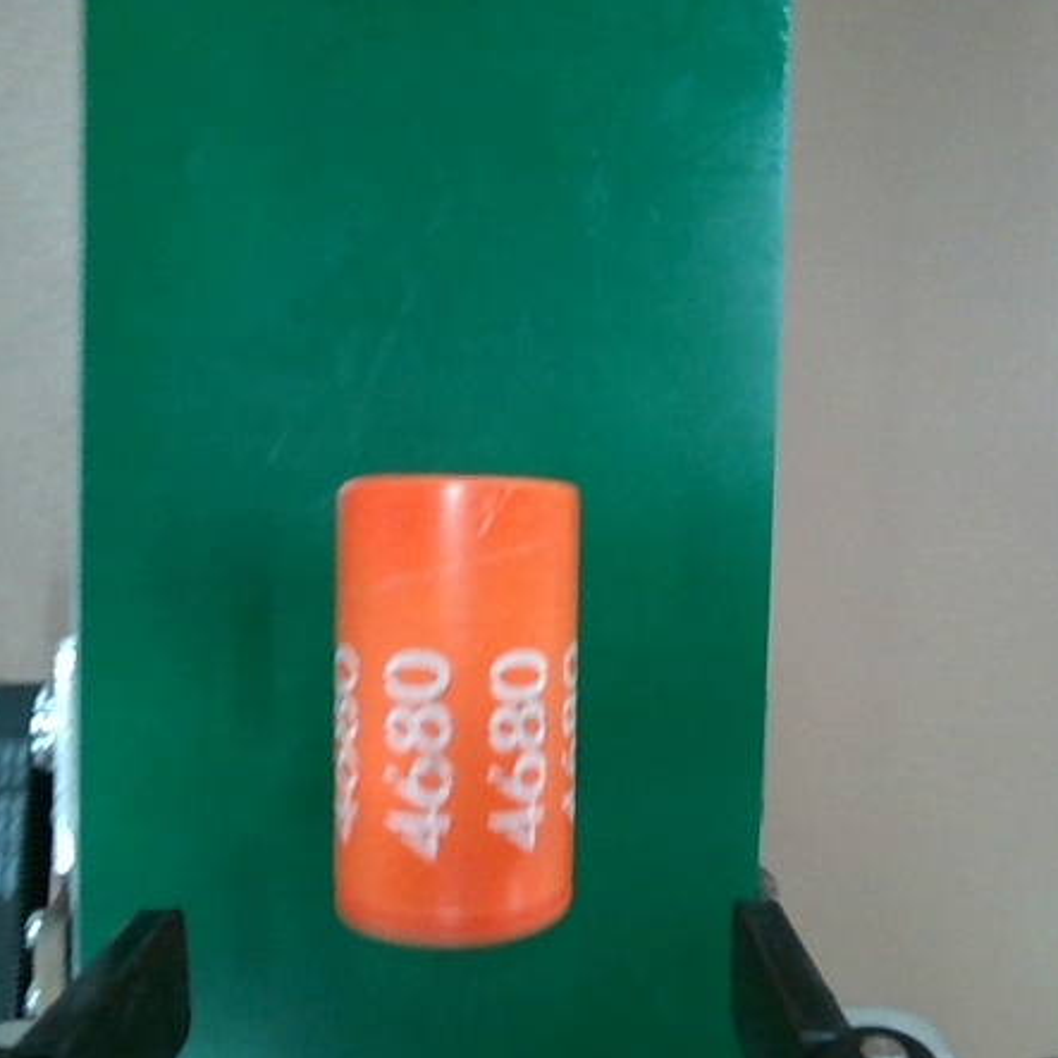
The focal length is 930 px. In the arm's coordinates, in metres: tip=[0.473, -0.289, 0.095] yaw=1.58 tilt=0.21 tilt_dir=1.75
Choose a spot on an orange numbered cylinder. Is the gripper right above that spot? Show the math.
Orange numbered cylinder: pixel (454, 564)
Spot straight below the gripper: (465, 926)
Gap right in the picture ≈ -0.001 m
Gap up in the picture ≈ 0.065 m
Picture right, in the arm's axes = (cos(yaw), sin(yaw)) = (cos(1.58), sin(1.58)) = (-0.009, 1.000)
Picture up, in the arm's axes = (-sin(yaw), cos(yaw)) = (-1.000, -0.009)
Move = gap right × picture right + gap up × picture up = -0.001 × (-0.009, 1.000) + 0.065 × (-1.000, -0.009) = (-0.065, -0.002) m
Target = tip + move = (0.473, -0.289) + (-0.065, -0.002) = (0.408, -0.291) m
Distance to move = √((-0.065)² + (-0.002)²) = 0.065 m
Lined up (within 0.02 m)? 0.065 ≥ 0.02, so no
